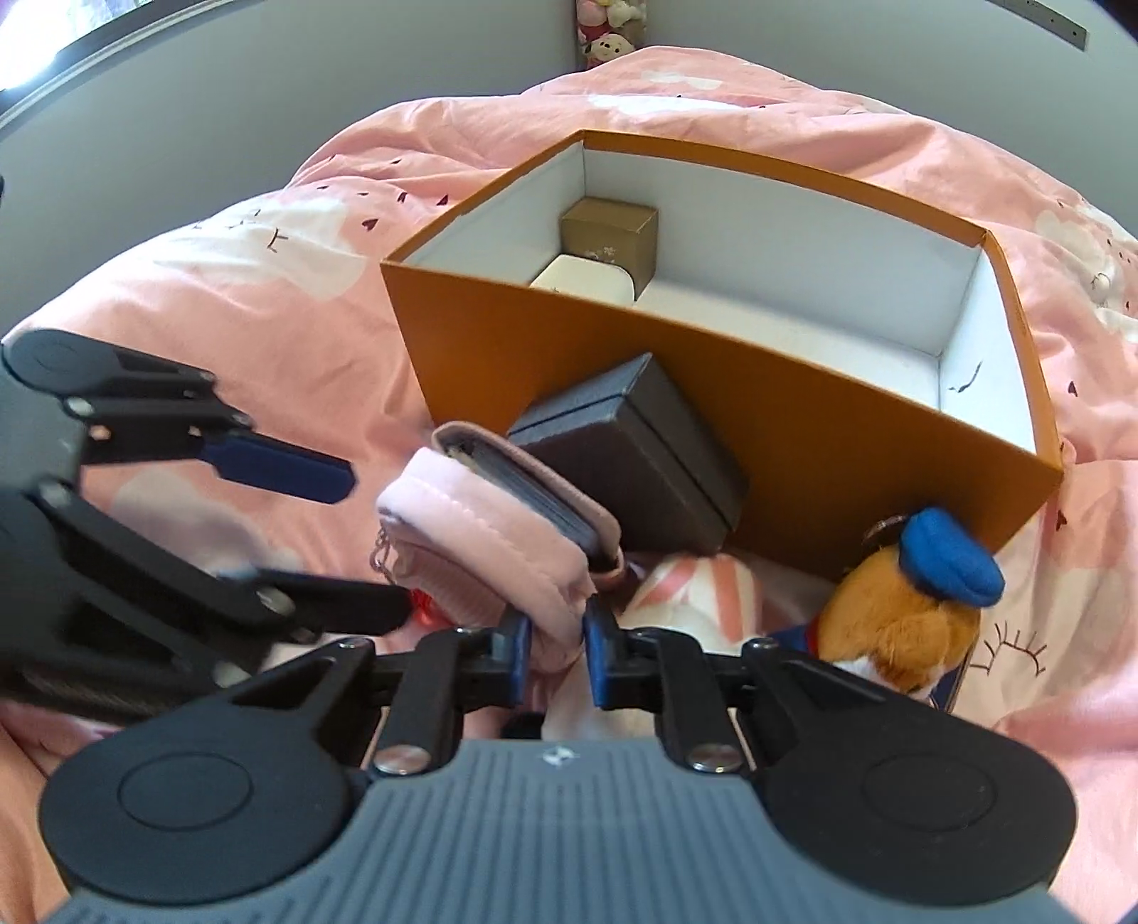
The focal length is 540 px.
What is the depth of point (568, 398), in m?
0.208
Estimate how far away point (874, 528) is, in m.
0.191
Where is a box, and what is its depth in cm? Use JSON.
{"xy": [819, 441], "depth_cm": 18.1}
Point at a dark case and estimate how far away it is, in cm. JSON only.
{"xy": [634, 455], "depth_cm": 17.5}
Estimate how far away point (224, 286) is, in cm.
26.3
